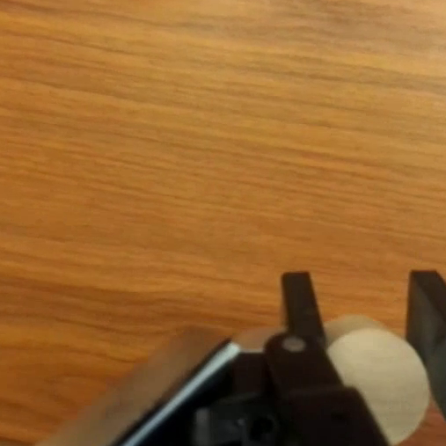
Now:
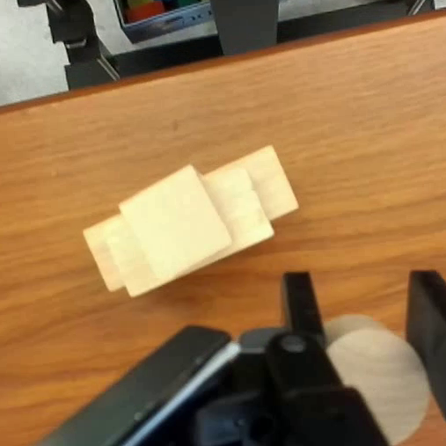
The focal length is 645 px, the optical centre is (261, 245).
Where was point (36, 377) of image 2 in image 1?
out of view
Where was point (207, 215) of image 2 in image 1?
out of view
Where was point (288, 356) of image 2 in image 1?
on the gripper
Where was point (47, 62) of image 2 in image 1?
out of view
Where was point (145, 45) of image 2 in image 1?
out of view
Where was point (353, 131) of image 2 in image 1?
out of view
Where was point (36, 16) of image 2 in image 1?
out of view
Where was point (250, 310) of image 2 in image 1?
out of view
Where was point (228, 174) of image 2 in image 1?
out of view
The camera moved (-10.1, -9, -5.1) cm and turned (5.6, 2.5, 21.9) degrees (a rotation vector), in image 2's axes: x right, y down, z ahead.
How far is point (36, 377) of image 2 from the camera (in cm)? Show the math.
Match in image 1: out of view, so can't triangulate
Estimated depth ≈ 34.7 cm
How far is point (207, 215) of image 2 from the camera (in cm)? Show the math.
Match in image 1: out of view, so can't triangulate
Estimated depth ≈ 21.9 cm
